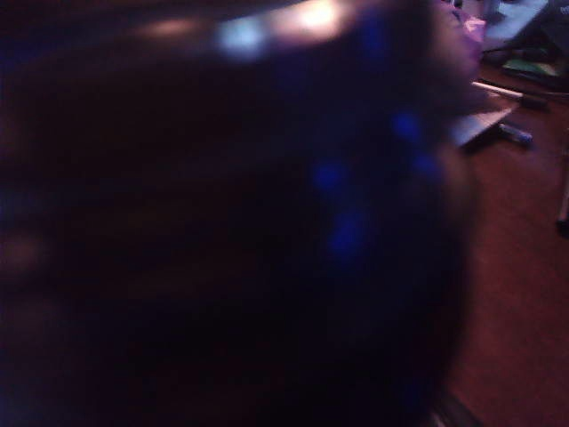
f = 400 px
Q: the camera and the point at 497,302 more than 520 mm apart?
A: no
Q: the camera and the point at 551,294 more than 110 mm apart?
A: yes
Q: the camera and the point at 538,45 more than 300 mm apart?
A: yes
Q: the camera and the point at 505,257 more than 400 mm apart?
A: no
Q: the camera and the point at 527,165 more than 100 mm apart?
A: yes
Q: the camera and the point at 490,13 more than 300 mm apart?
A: yes
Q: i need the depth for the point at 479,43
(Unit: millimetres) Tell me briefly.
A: 363 mm.
